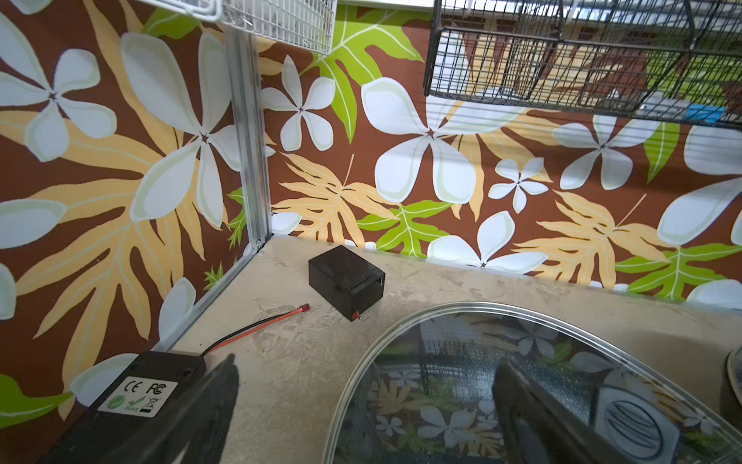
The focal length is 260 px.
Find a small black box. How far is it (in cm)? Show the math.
Pixel: (345, 282)
Endpoints: (320, 254), (374, 303)
Size in pixels = √((374 - 320)² + (303 - 254)²) = 73 px
Physical size ≈ 11.1 cm
Depth = focal length × physical size / size in pixels = 260 × 11.1 / 73 = 39.5 cm
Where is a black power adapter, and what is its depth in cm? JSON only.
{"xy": [119, 405], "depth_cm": 22.8}
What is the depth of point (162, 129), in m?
0.316
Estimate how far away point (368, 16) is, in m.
0.387
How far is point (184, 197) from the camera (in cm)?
36.5
